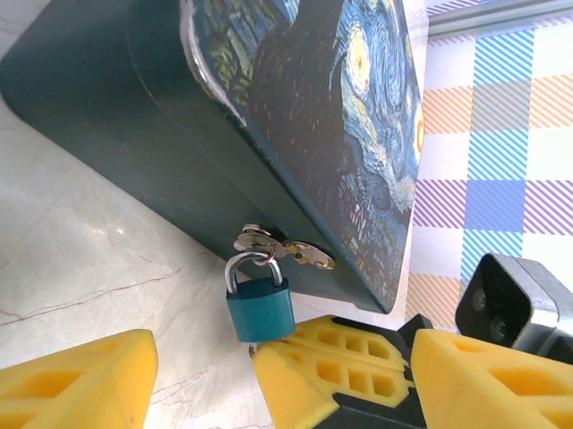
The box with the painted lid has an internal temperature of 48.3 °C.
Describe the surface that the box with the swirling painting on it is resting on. It is resting on a pale, marble-like surface with thin reddish veins.
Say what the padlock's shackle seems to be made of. It seems to be made of shiny metal.
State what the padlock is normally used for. Locking things securely
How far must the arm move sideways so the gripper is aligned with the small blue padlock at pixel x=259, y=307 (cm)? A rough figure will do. 1 cm to the left.
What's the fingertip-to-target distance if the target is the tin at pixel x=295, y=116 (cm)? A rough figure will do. 6 cm.
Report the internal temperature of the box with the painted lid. The internal temperature of the box is 48.3 °C.
